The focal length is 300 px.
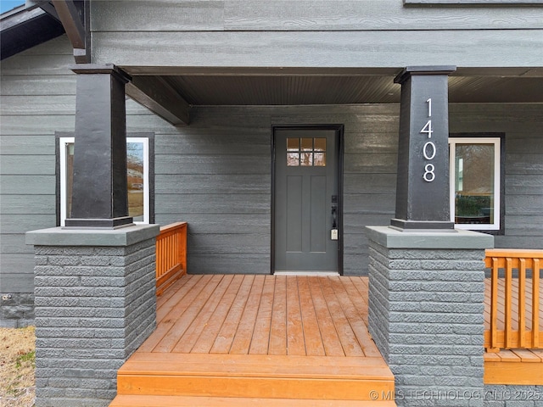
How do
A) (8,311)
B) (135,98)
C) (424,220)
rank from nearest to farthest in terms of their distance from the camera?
(424,220) < (135,98) < (8,311)

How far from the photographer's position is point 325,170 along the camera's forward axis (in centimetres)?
403

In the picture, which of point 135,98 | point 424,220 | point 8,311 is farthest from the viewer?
point 8,311

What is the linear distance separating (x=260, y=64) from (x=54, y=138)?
3134mm

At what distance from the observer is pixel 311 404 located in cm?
182

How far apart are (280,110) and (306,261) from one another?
6.61ft

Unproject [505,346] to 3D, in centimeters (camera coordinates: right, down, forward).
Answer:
(161, 98, 210)

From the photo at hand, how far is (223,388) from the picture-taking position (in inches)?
74.3

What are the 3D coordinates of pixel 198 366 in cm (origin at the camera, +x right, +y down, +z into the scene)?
(-46, 103, 193)

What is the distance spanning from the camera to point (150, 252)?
7.77 feet

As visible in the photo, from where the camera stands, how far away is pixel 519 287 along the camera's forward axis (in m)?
2.10

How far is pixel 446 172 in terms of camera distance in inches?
80.0

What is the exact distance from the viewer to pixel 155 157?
3957 millimetres

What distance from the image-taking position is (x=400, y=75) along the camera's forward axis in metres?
2.17

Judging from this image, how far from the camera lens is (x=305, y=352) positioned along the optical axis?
209 cm

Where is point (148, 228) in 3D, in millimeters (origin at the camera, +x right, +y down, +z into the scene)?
(-916, 187, 2279)

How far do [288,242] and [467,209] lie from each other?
233 centimetres

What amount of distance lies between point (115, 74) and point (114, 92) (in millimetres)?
131

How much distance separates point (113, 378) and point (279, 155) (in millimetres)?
2959

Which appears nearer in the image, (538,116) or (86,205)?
(86,205)

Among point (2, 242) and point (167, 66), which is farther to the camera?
point (2, 242)

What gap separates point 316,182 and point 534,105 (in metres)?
2.87

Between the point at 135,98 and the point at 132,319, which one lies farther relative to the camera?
the point at 135,98
